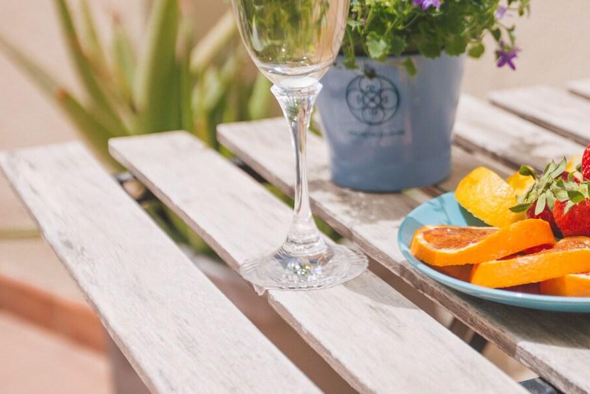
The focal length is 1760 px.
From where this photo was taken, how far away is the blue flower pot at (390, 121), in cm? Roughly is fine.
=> Depth: 111 cm.
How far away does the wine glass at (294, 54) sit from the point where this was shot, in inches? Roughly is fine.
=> Approximately 38 in.
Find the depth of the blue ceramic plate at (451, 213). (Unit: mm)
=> Depth: 1041 mm.
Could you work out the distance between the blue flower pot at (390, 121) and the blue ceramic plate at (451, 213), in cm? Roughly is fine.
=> Estimated: 10 cm.
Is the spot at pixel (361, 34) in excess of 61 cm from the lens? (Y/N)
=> Y
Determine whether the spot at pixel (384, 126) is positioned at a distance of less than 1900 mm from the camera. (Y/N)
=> Y
